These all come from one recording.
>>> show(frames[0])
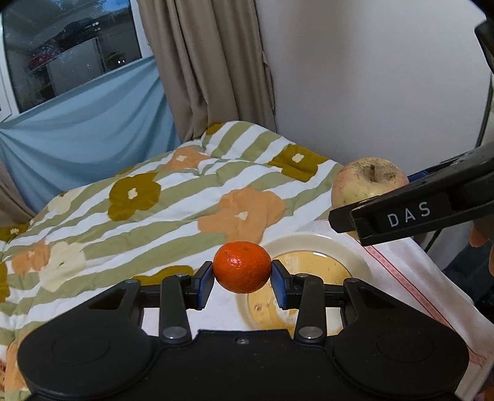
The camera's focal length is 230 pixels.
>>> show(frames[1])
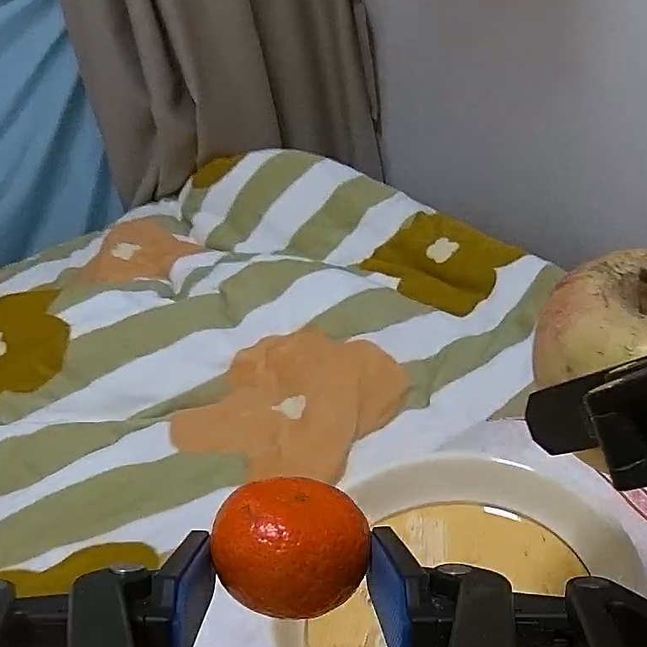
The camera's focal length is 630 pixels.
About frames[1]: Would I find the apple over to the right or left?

Right.

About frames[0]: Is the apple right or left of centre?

Right.

